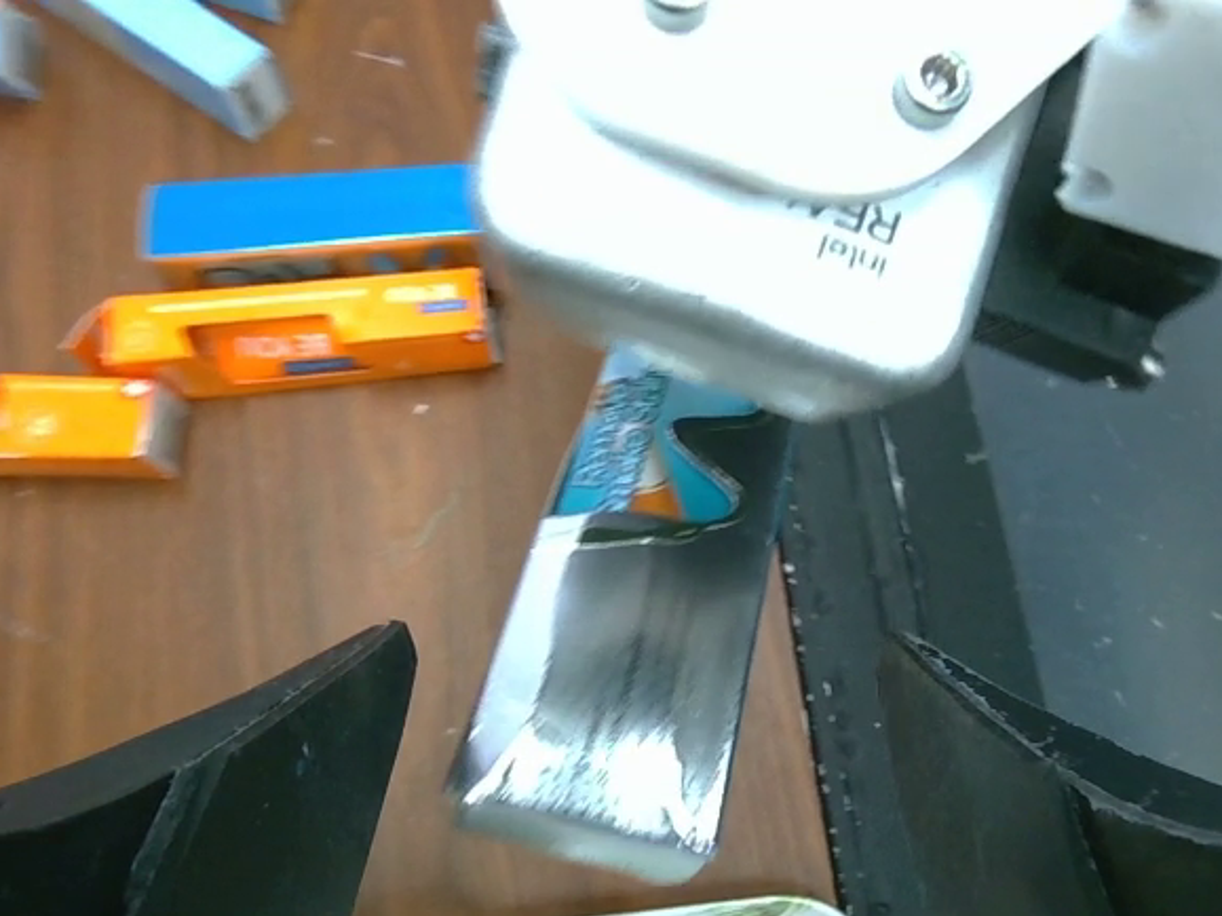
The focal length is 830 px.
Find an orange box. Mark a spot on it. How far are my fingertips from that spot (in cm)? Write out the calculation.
Where the fingertips would meet: pixel (641, 649), depth ≈ 14.8 cm
Orange box: pixel (216, 342), depth ≈ 36.4 cm
Forward = object depth − fingertip depth = 36.4 − 14.8 = 21.6 cm
Right of the fingertips ≈ -20.2 cm
Down from the fingertips ≈ -10.1 cm
Total distance = √(forward² + right² + down²) = √(21.6² + (-20.2)² + (-10.1)²) = 31.3 cm
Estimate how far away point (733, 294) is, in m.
0.063
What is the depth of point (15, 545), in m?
0.356
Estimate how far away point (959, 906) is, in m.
0.103
